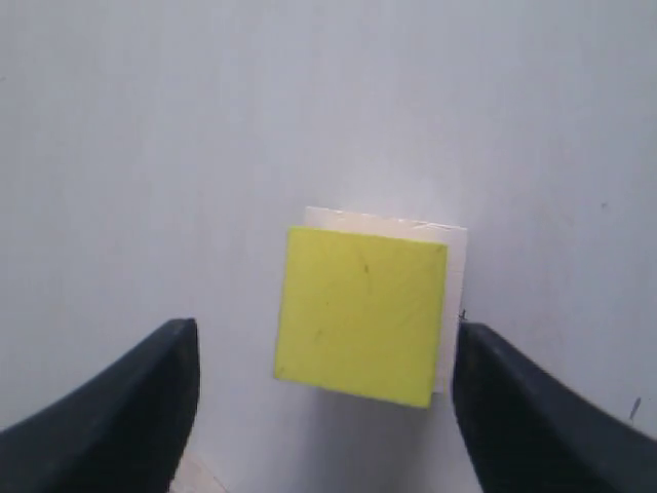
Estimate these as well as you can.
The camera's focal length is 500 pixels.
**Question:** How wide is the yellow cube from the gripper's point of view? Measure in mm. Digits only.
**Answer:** 59

